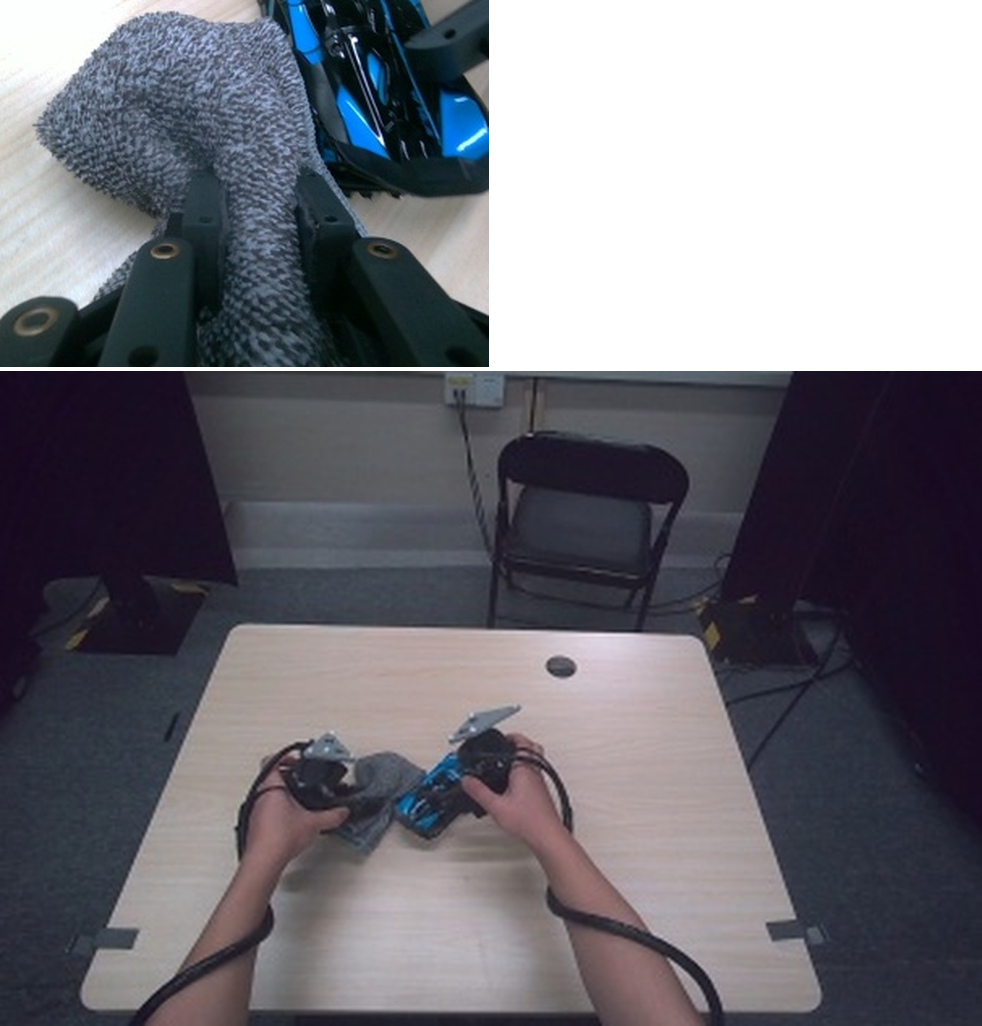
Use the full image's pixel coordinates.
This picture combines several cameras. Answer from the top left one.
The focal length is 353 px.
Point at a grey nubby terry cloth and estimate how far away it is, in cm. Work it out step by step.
Location: (201, 133)
Opposite edges: (120, 28), (307, 290)
Size in pixels = sqrt((307 - 120)^2 + (290 - 28)^2) = 322 px
Real size: about 8.0 cm
Depth = focal length * real size / size in pixels = 353 * 8.0 / 322 = 8.8 cm
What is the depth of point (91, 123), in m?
0.090
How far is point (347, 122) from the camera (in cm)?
11.1
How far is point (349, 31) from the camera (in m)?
0.126
